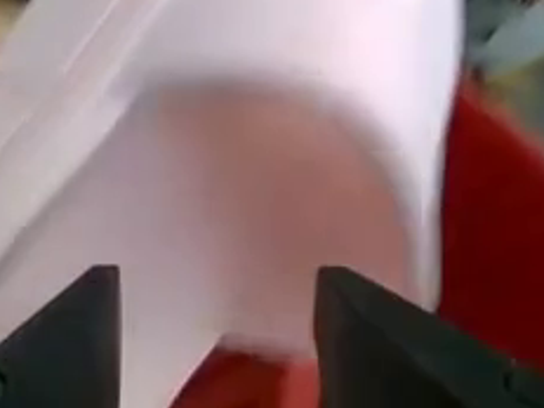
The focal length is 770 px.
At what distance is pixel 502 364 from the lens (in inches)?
3.12

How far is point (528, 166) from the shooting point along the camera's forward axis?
0.56 m

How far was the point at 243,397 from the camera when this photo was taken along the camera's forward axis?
0.33m

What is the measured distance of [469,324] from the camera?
685 millimetres

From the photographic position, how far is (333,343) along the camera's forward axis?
0.330 ft

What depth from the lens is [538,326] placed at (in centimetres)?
67.4

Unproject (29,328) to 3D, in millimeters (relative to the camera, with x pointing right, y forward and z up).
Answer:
(-26, 80, -14)

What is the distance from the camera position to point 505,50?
11.944 ft

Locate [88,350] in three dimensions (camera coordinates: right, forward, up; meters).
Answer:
(-0.019, 0.078, -0.015)

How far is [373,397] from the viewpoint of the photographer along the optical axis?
0.09 metres

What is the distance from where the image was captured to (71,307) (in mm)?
86
